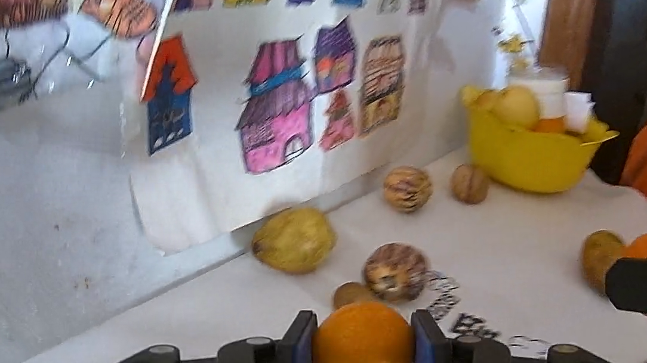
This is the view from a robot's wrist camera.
From the image, the width of the yellowish fruit at [297, 238] is estimated at sixty-two millimetres.
In terms of distance to the camera, between the orange at [363, 348] and the yellow bowl at [545, 163] the larger belongs to the yellow bowl.
The vector from the yellow bowl at [545, 163] to the yellowish fruit at [297, 238] has a length of three hundred twenty-six millimetres.
